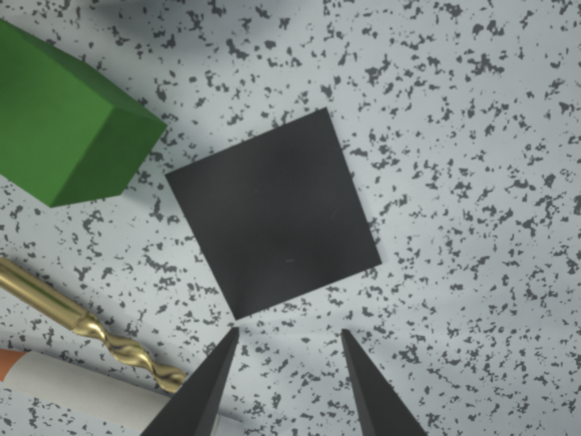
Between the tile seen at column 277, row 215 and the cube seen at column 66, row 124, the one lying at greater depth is the tile.
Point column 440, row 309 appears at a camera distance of 12.8 centimeters.
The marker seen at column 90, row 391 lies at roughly 11.7 centimeters from the camera.
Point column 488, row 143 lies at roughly 11.4 centimeters from the camera.
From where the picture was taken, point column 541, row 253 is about 12.4 centimeters away.
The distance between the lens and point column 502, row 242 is 12.2 centimeters.
